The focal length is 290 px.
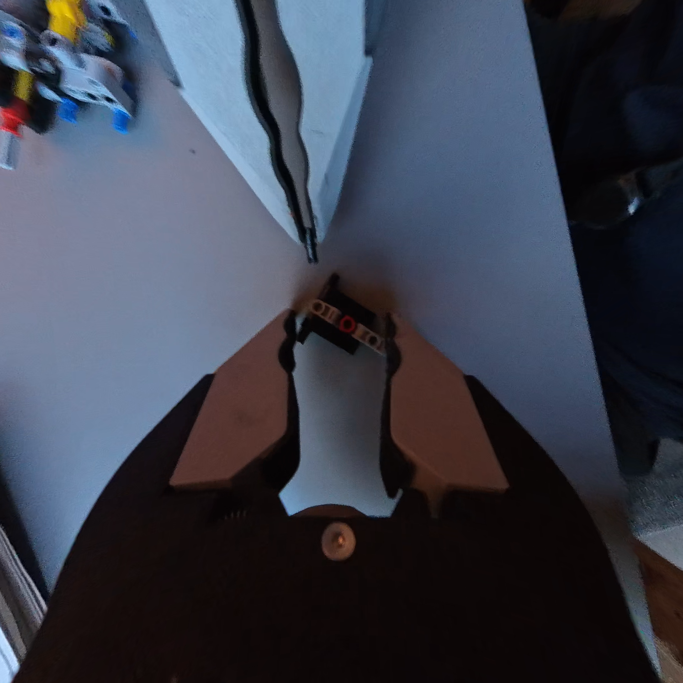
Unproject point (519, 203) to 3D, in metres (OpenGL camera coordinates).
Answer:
(0.096, 0.075, -0.155)

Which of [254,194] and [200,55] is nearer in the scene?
[200,55]

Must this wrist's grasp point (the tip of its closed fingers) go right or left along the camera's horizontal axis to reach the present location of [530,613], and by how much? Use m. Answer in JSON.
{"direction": "right", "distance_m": 0.028}

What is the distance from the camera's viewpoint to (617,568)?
16.2cm

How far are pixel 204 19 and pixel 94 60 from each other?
3.44 inches

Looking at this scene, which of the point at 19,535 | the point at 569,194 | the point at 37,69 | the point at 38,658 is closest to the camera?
the point at 38,658

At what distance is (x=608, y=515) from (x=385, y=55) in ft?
0.914

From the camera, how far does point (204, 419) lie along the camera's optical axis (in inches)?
3.03

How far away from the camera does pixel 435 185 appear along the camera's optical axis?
15.4 centimetres

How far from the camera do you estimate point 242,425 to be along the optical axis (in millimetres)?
75

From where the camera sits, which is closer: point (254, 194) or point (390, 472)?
point (390, 472)

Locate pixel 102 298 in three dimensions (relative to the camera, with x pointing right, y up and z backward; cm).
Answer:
(-12.6, 2.3, -15.2)

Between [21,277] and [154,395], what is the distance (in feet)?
0.300

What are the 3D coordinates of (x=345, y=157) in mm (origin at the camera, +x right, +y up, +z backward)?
(2, 70, -109)

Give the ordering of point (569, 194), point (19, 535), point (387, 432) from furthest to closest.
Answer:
point (569, 194) → point (19, 535) → point (387, 432)

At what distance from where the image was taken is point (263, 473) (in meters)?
0.067

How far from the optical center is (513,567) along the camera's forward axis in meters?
0.047

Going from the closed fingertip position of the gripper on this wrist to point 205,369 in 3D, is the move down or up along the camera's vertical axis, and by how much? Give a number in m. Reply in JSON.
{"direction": "down", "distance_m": 0.030}

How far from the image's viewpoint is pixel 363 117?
0.497ft

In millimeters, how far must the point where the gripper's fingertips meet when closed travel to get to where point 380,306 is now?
22

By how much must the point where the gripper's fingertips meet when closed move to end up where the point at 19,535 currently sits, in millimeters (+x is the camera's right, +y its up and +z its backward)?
(-173, -120, -2)

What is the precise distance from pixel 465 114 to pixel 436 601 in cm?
20.0

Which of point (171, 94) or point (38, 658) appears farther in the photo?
point (171, 94)

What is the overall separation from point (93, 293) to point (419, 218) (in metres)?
0.178

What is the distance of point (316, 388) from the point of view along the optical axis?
0.156 m

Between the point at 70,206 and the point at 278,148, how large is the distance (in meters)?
0.125

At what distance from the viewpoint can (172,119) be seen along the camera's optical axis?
0.149 metres
